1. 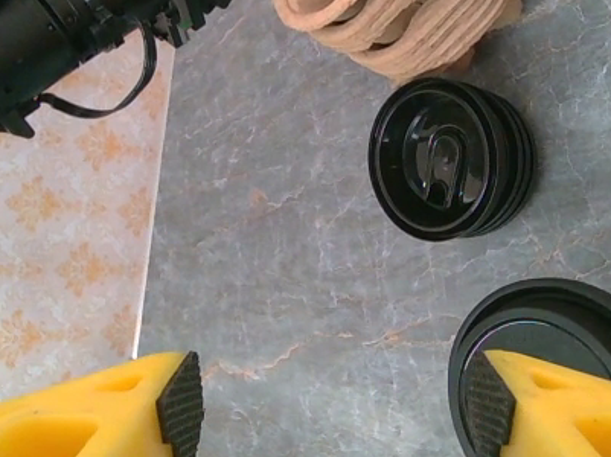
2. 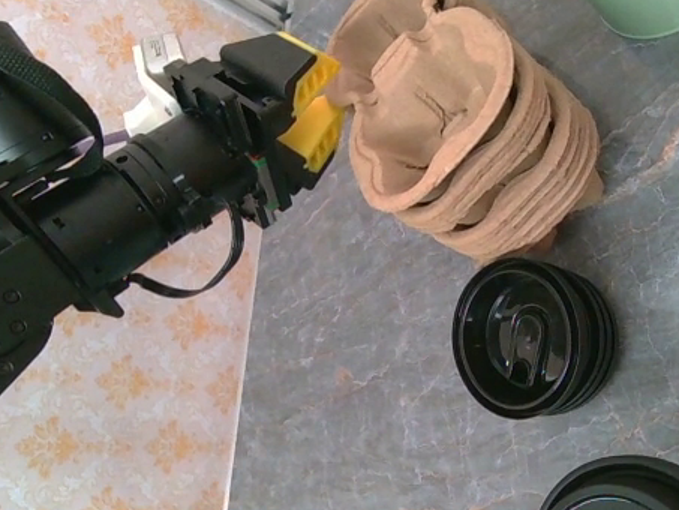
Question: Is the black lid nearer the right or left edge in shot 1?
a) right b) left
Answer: a

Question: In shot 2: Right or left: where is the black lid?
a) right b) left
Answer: a

